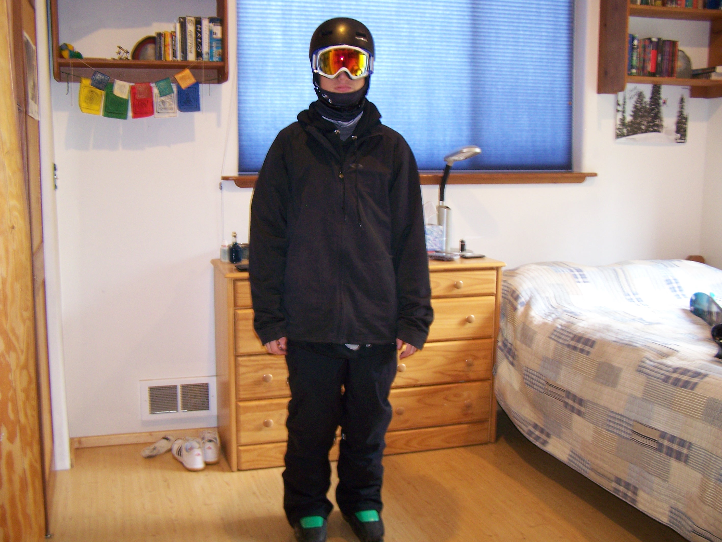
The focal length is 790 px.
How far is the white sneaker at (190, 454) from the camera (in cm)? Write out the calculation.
Edges: (190, 437), (190, 470)
Physical size across the view ≈ 14.9 cm
Size in pixels = 470 − 437 = 33 px
Depth = focal length × physical size ÷ size in pixels = 790 × 14.9 ÷ 33 = 356.7 cm
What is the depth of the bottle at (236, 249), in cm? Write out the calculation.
Edges: (235, 231), (235, 263)
Physical size across the view ≈ 14.3 cm
Size in pixels = 263 − 231 = 32 px
Depth = focal length × physical size ÷ size in pixels = 790 × 14.3 ÷ 32 = 353.0 cm
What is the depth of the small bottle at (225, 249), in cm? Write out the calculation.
Edges: (224, 239), (225, 262)
Physical size across the view ≈ 10.3 cm
Size in pixels = √((225 − 224)² + (262 − 239)²) = 23 px
Depth = focal length × physical size ÷ size in pixels = 790 × 10.3 ÷ 23 = 353.8 cm
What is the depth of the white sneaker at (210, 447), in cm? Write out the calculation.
Edges: (207, 430), (213, 463)
Physical size across the view ≈ 15.7 cm
Size in pixels = √((213 − 207)² + (463 − 430)²) = 34 px
Depth = focal length × physical size ÷ size in pixels = 790 × 15.7 ÷ 34 = 364.8 cm
